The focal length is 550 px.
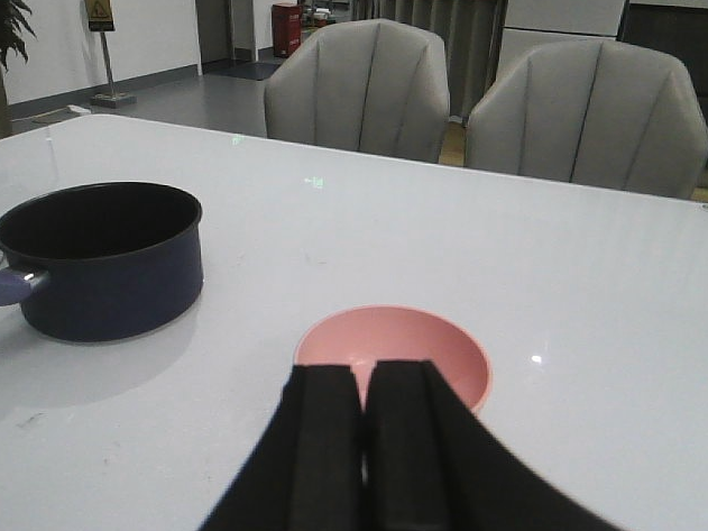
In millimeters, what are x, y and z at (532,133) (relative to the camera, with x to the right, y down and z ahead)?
(407, -302, 1262)

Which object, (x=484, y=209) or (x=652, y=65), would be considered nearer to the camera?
(x=484, y=209)

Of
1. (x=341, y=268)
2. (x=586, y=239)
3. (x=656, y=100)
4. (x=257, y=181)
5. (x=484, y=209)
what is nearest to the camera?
(x=341, y=268)

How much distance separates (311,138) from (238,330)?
41.36 inches

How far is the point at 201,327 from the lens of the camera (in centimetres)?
49.9

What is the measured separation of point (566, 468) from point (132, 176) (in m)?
0.70

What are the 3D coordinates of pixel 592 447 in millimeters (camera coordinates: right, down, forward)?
(167, 127, 394)

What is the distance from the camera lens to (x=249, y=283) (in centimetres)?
56.7

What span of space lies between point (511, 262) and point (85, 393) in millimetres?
449

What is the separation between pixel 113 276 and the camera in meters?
0.44

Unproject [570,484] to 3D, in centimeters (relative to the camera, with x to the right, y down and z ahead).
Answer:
(14.1, 14.2, 36.6)

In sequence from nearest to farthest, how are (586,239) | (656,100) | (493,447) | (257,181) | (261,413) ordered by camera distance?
(493,447), (261,413), (586,239), (257,181), (656,100)

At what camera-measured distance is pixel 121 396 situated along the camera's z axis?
41.9 centimetres

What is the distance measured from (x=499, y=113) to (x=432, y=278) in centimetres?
76.2

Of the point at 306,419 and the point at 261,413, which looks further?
the point at 261,413

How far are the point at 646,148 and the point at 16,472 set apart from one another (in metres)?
1.21

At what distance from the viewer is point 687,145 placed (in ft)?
3.57

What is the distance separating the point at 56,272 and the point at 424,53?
44.07 inches

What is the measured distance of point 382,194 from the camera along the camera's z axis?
0.80m

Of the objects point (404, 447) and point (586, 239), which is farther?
point (586, 239)

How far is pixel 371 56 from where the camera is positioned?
4.646 feet

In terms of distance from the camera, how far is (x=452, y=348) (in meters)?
0.42

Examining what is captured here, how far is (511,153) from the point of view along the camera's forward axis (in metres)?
1.26
